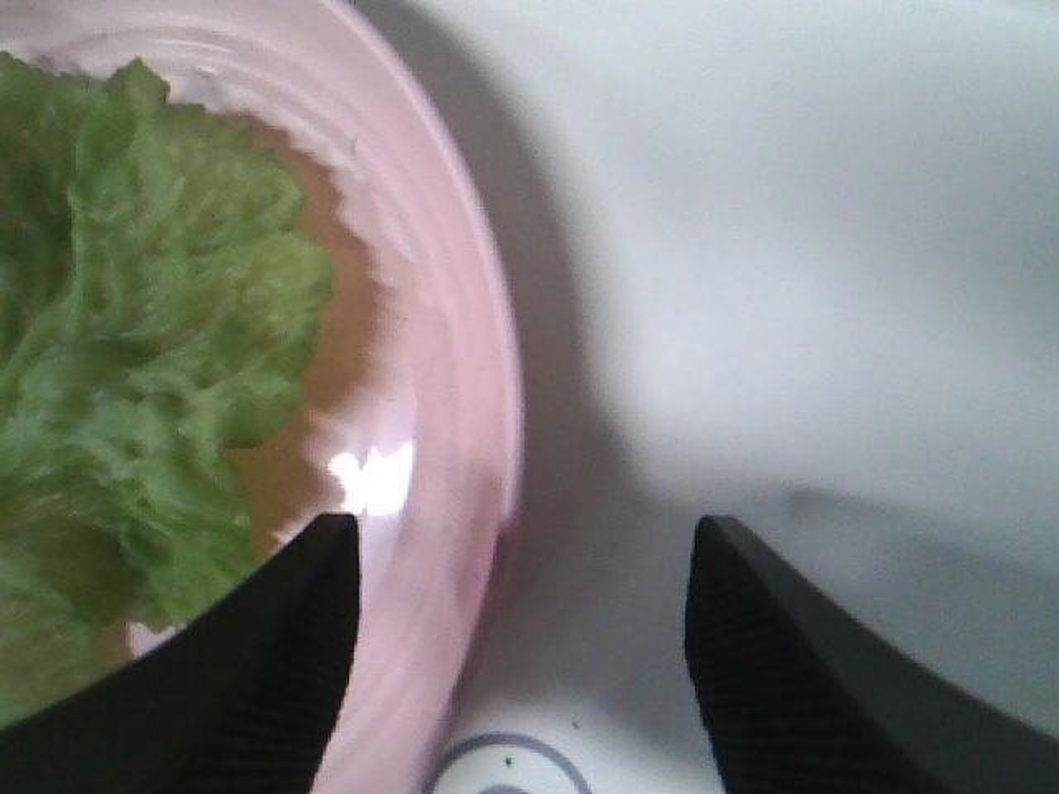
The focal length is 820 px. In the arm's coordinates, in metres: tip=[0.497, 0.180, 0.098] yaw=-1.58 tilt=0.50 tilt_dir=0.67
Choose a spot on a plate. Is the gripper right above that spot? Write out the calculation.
Plate: pixel (406, 437)
Where the gripper would land: (586, 533)
Offset right in the image ≈ -0.035 m
Offset up in the image ≈ 0.018 m
Image right, in the arm's axes = (cos(yaw), sin(yaw)) = (cos(-1.58), sin(-1.58)) = (-0.009, -1.000)
Image up, in the arm's axes = (-sin(yaw), cos(yaw)) = (1.000, -0.009)
Move = offset right × image right + offset up × image up = -0.035 × (-0.009, -1.000) + 0.018 × (1.000, -0.009) = (0.018, 0.035) m
Goal = tip + move = (0.497, 0.180) + (0.018, 0.035) = (0.515, 0.215) m
Length of the move = √(0.018² + 0.035²) = 0.039 m
Lined up (within 0.02 m)? 0.039 ≥ 0.02, so no
